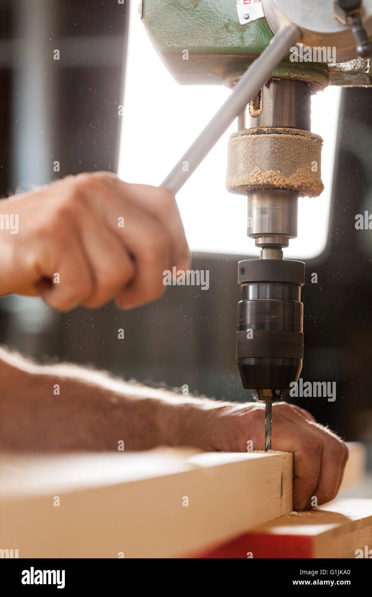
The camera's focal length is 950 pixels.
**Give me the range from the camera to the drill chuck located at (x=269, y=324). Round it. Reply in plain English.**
Seen from the camera, the drill chuck located at (x=269, y=324) lies at a depth of 69 centimeters.

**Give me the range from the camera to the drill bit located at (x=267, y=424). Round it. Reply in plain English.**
Seen from the camera, the drill bit located at (x=267, y=424) lies at a depth of 74 centimeters.

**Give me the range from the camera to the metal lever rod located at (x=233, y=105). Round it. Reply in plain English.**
Seen from the camera, the metal lever rod located at (x=233, y=105) lies at a depth of 56 centimeters.

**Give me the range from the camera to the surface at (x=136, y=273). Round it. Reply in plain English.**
Seen from the camera, the surface at (x=136, y=273) lies at a depth of 51 centimeters.

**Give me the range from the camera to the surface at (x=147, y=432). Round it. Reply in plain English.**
Seen from the camera, the surface at (x=147, y=432) lies at a depth of 91 centimeters.

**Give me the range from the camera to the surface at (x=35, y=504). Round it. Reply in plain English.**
Seen from the camera, the surface at (x=35, y=504) lies at a depth of 50 centimeters.

